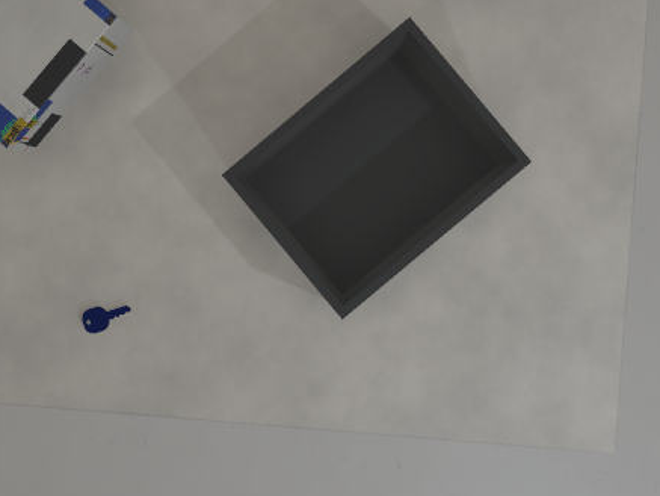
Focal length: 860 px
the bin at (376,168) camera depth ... 70 centimetres.
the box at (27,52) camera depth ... 64 centimetres.
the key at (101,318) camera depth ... 71 centimetres.
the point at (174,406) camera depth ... 72 centimetres.
